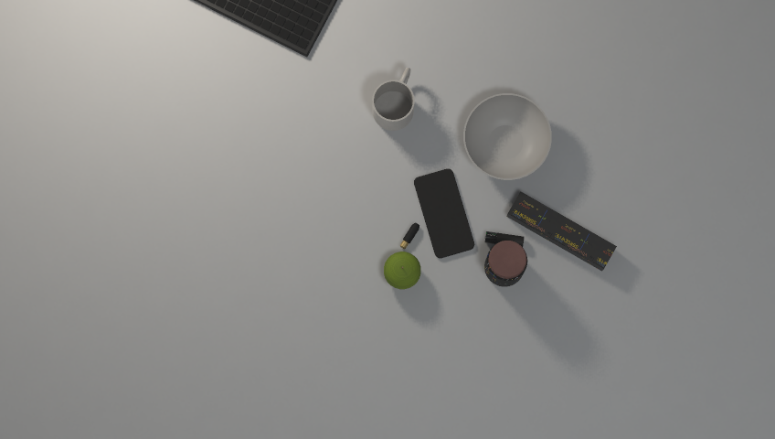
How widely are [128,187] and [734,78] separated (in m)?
1.141

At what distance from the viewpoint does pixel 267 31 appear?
3838 millimetres

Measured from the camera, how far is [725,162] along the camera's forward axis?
3817 millimetres

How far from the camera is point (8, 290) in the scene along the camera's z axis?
12.381 feet

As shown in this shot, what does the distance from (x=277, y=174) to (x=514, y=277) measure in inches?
19.09

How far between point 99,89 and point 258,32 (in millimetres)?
313

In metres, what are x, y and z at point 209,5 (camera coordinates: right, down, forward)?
(-0.331, -0.399, 3.846)

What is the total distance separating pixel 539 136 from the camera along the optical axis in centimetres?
380.0

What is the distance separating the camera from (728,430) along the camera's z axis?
12.266ft

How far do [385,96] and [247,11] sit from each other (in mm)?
302

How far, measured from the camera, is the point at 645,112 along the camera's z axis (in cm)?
383.1

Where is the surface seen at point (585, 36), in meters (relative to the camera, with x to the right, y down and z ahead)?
(0.369, -0.342, 3.853)

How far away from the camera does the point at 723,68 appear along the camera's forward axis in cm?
384.5

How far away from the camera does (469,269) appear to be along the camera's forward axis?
3.783m
